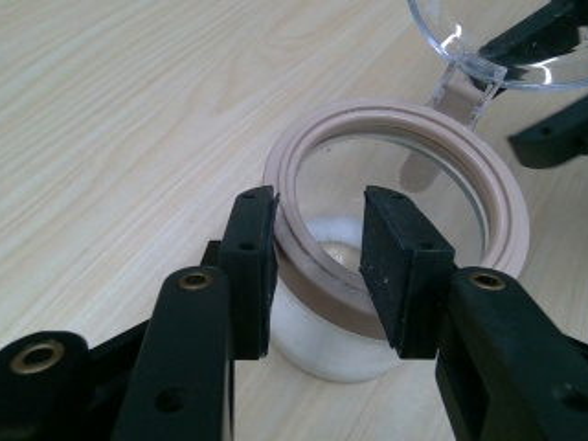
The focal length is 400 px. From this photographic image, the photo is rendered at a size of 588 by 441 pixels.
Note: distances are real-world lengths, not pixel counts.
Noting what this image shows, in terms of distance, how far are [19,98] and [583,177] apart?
1.183ft

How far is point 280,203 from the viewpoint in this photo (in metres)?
0.105

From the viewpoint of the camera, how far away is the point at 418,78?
28.9 centimetres

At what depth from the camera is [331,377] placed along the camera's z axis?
173 mm

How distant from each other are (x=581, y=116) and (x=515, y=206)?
5.5 cm

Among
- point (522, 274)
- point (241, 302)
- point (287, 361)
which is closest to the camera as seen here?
point (241, 302)

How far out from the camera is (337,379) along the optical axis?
174 mm

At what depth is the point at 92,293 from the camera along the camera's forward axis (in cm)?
18.8

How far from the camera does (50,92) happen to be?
0.820 ft

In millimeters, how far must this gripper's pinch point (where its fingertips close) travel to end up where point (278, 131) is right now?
151

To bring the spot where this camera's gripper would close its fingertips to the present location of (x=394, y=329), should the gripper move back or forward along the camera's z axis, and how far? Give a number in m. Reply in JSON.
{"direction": "back", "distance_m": 0.027}

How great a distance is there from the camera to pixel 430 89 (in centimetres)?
28.4

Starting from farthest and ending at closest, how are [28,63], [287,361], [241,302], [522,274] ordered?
[28,63] > [522,274] > [287,361] > [241,302]

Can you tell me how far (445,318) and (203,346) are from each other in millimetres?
48

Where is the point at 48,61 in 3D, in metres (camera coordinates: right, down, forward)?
(-0.163, -0.106, 0.264)

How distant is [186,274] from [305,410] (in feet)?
0.400

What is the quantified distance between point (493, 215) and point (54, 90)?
26.3cm

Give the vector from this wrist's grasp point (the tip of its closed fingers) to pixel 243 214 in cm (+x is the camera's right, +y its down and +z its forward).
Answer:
(-2.2, -0.4, -1.7)

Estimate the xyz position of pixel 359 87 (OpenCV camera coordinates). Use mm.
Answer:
(45, -93, 278)

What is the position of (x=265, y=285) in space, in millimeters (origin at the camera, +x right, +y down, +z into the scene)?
(-6, 13, 82)

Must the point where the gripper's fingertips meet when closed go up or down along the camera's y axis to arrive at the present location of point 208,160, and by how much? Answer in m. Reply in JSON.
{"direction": "up", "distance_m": 0.037}

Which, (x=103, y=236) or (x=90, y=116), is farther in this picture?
(x=90, y=116)

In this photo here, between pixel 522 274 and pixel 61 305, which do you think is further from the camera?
pixel 522 274

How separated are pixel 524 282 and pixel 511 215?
0.131m

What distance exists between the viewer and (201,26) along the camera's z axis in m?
0.297

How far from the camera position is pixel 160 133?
241 mm
